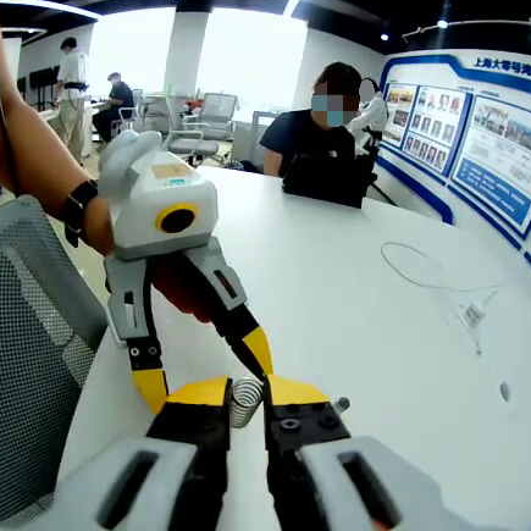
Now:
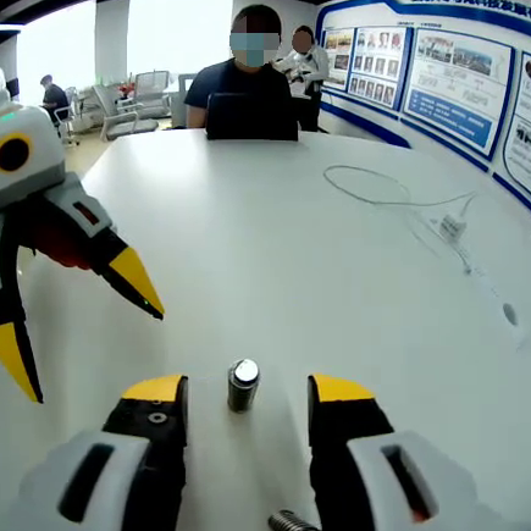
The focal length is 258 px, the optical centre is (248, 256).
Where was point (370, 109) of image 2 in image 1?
[421, 170]
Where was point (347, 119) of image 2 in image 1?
[397, 176]
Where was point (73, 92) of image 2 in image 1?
[140, 94]
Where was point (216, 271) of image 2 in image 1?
[299, 326]
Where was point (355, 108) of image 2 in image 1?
[407, 167]
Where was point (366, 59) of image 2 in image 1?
[424, 119]
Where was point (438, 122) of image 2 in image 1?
[483, 194]
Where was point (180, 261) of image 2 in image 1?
[271, 312]
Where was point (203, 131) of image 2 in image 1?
[279, 181]
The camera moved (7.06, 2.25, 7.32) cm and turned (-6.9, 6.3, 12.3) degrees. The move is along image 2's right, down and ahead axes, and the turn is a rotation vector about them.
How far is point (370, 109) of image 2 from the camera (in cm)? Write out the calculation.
In image 1: (421, 170)
Lens distortion: too large to triangulate
Depth ≈ 255.4 cm
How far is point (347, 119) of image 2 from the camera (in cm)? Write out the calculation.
In image 1: (397, 176)
Lens distortion: too large to triangulate
Depth ≈ 307.9 cm
